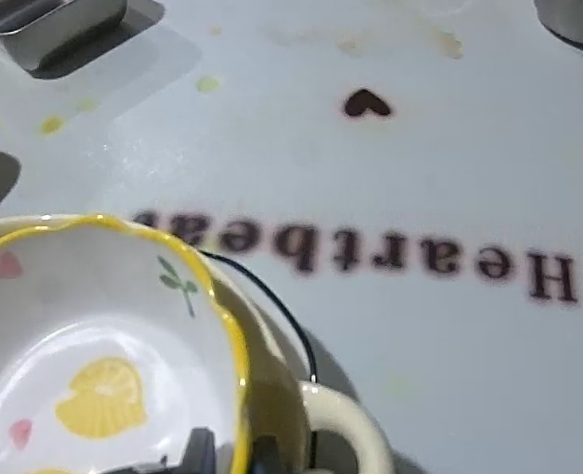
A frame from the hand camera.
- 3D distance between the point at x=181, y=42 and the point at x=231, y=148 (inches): 4.5
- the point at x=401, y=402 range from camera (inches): 9.5
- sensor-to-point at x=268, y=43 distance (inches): 15.1
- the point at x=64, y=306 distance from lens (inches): 7.6
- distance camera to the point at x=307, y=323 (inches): 10.4
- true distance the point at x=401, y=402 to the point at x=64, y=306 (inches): 5.6
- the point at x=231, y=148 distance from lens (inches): 12.9
